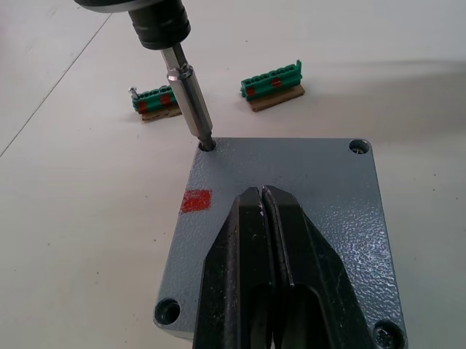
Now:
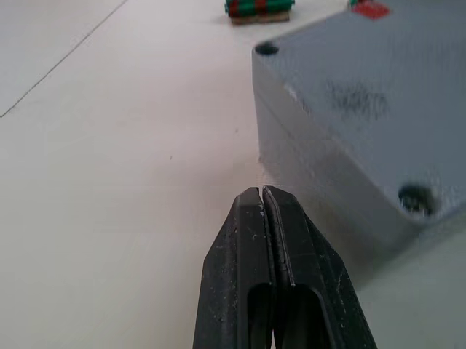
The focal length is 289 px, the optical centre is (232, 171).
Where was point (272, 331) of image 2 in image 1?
on the gripper
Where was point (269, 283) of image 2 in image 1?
on the gripper
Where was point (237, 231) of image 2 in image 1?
on the gripper
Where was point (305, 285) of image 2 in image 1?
on the gripper
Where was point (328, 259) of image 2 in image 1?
on the gripper
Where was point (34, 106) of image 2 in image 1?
out of view
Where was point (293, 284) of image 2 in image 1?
on the gripper
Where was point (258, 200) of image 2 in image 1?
on the gripper
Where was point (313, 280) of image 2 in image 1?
on the gripper
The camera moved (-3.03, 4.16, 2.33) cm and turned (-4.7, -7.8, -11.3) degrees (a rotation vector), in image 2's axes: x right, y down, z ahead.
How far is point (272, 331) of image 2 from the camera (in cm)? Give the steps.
In image 1: it moves with the camera, so can't triangulate
Estimated depth ≈ 6.5 cm
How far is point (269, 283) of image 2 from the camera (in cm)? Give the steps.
In image 1: it moves with the camera, so can't triangulate
Estimated depth ≈ 5.7 cm
